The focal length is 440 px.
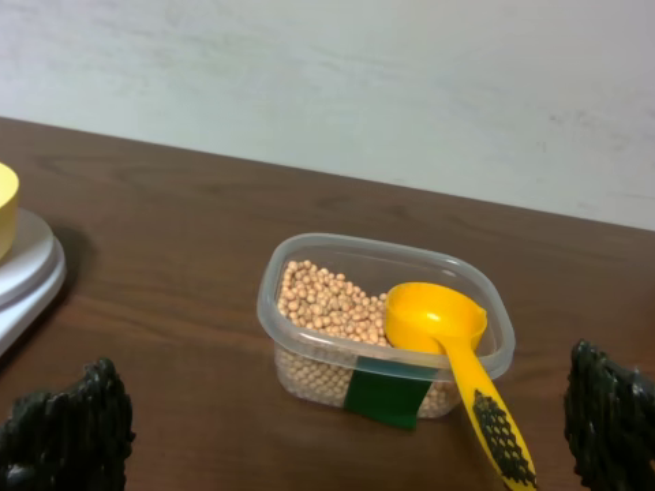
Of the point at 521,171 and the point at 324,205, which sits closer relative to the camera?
the point at 324,205

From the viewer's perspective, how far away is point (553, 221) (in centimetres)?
61.3

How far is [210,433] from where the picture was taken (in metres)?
0.262

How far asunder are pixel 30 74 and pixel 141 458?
0.535 m

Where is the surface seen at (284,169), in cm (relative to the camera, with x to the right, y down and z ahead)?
(-5.8, -10.3, 60.3)

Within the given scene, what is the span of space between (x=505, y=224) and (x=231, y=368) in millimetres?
420

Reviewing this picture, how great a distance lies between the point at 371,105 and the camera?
1.879ft

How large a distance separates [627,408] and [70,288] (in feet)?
1.204

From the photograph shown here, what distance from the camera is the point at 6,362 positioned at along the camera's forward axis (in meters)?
0.278

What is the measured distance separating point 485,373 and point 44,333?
11.22 inches

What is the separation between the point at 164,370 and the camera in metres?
0.294

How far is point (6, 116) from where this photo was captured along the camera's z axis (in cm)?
58.9

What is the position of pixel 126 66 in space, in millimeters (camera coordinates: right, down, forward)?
(-251, -224, 552)

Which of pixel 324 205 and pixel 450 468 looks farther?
pixel 324 205

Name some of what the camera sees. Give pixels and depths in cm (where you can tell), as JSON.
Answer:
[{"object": "green label", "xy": [384, 397], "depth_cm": 26.8}, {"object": "pale wall", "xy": [381, 82], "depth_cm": 55.8}, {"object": "clear tub", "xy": [381, 248]}]

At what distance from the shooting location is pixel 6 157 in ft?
1.652

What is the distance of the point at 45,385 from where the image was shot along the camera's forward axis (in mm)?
270
